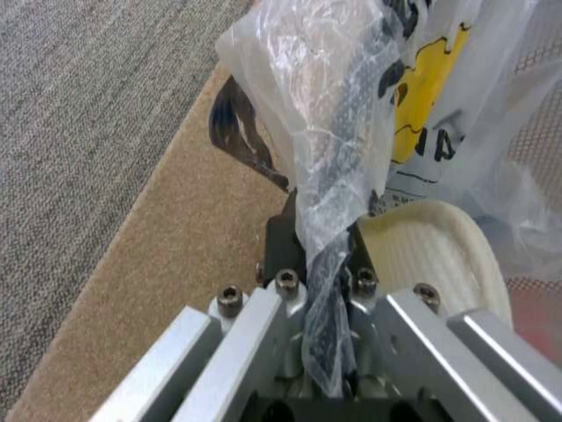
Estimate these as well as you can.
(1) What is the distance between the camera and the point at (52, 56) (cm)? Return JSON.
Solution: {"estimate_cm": 40.9}
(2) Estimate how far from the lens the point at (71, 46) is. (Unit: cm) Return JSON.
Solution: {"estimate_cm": 42.1}
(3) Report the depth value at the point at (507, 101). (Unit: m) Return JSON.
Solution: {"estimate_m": 0.152}
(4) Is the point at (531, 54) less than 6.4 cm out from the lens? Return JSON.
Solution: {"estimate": false}
